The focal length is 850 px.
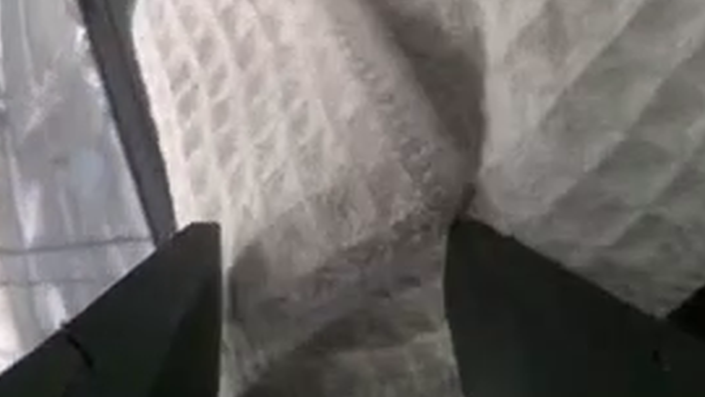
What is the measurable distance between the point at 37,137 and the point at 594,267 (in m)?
0.174

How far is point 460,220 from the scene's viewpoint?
109 millimetres

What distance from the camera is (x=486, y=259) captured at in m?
0.096

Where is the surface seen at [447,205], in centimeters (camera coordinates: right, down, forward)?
(1.2, 0.1, 11.0)

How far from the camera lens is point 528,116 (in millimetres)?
102

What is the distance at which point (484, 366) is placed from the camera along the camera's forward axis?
0.096 meters

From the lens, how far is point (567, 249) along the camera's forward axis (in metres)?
0.106

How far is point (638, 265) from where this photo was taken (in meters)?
0.106

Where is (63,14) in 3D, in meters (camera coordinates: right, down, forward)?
(-0.077, -0.049, 0.215)

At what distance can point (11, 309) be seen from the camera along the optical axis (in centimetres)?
25.2

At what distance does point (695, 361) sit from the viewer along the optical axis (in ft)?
0.239

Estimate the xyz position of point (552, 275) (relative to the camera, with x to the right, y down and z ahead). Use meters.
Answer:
(0.020, 0.008, 0.091)

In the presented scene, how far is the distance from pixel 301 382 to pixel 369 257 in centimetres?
2.5

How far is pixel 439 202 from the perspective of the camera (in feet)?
0.358
